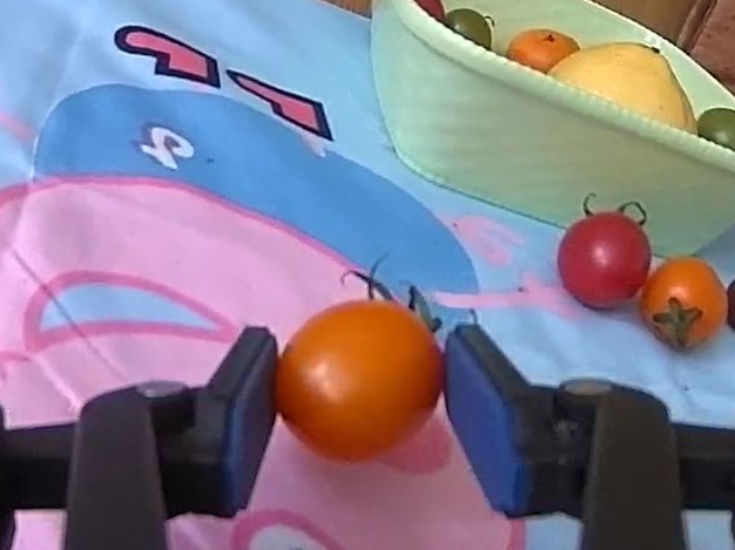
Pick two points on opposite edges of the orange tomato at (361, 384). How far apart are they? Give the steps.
Real size ≈ 2.7 cm
Edges: (361, 299), (361, 461)
Size in the image = 461 − 299 = 162 px
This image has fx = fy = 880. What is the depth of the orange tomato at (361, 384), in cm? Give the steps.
Depth = focal length × real size ÷ size in the image = 880 × 2.7 ÷ 162 = 14.7 cm
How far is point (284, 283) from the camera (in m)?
0.217
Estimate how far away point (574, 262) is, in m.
0.261
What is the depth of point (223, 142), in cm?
26.2
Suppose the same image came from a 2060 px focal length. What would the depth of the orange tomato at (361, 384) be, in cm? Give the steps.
Depth = focal length × real size ÷ size in the image = 2060 × 2.7 ÷ 162 = 34.3 cm
